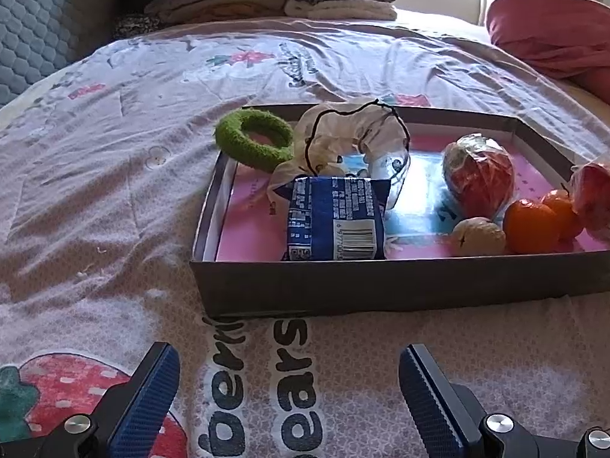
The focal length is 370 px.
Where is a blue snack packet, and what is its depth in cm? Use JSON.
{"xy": [333, 214], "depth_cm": 19.2}
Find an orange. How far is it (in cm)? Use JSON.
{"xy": [561, 203], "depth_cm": 21.3}
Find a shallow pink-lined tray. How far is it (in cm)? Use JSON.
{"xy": [423, 216], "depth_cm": 24.5}
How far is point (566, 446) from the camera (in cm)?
6.2
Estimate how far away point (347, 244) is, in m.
0.18
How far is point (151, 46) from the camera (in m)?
0.69
